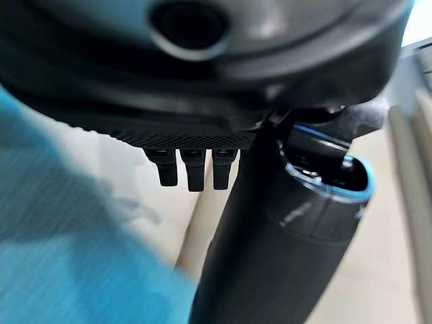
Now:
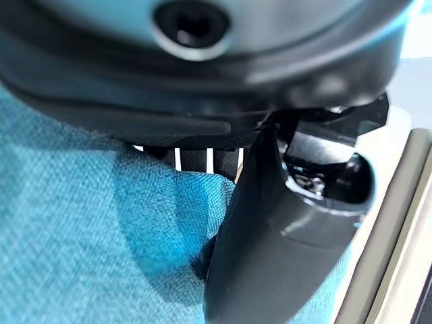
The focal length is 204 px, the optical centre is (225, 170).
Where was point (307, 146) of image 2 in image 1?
moved
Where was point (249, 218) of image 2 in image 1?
on the gripper
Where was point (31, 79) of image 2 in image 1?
on the gripper
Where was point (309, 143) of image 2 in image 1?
moved
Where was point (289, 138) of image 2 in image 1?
on the gripper
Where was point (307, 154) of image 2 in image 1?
moved
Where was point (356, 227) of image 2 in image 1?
on the gripper
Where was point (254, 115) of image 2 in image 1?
on the gripper
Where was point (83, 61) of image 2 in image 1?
on the gripper
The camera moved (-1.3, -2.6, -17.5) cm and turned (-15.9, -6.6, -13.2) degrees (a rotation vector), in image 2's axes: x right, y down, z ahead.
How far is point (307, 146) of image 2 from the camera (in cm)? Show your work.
In image 1: it moved, so can't triangulate
Depth ≈ 6.0 cm
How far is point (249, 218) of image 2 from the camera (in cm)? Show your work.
In image 1: it moves with the camera, so can't triangulate
Depth ≈ 6.3 cm
